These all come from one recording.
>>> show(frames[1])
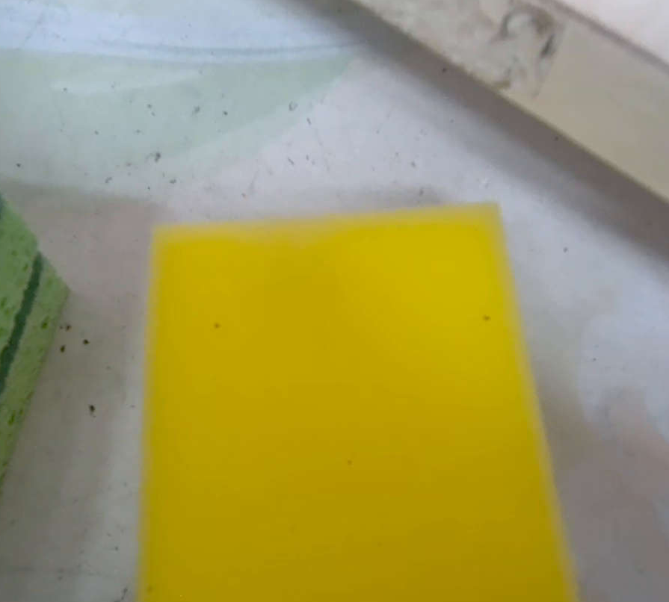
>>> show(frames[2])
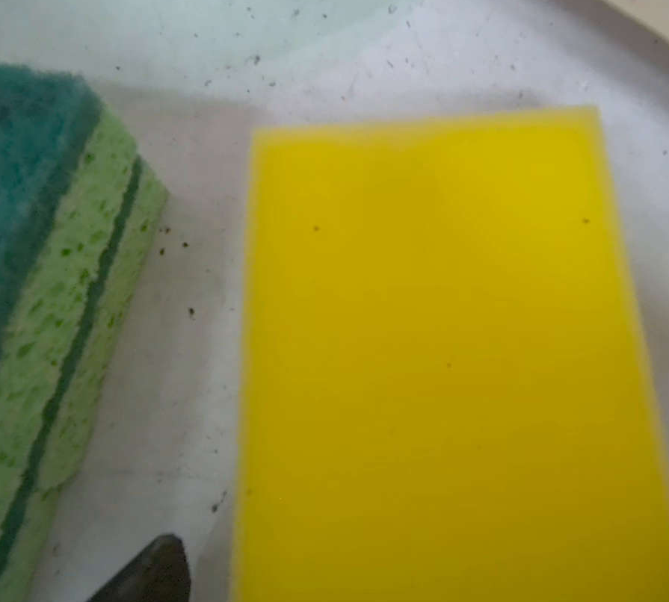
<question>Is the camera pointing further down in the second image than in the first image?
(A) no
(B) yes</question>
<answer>(B) yes</answer>
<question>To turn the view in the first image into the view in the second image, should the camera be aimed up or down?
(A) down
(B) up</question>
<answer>(A) down</answer>
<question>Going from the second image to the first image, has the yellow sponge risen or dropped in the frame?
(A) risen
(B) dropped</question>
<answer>(B) dropped</answer>
